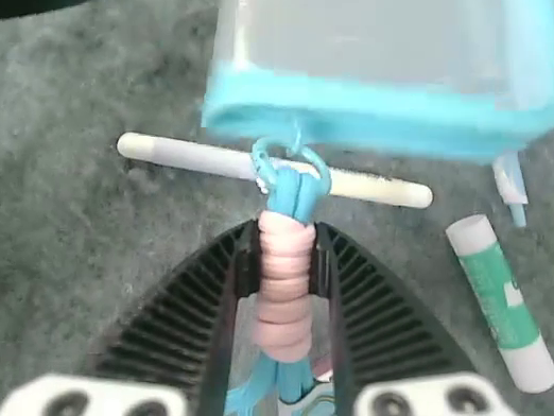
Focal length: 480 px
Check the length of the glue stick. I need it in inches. 3.2 in
